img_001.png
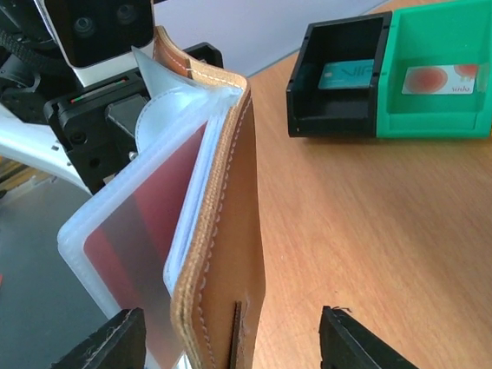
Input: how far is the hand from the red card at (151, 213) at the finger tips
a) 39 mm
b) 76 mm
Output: a
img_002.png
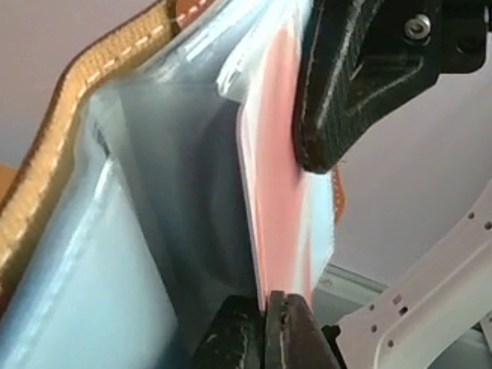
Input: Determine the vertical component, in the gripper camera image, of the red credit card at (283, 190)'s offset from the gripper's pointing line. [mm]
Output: 13 mm up
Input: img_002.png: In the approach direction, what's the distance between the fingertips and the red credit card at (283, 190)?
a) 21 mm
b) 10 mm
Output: a
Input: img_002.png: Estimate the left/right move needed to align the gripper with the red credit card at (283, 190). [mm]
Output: 4 mm to the right
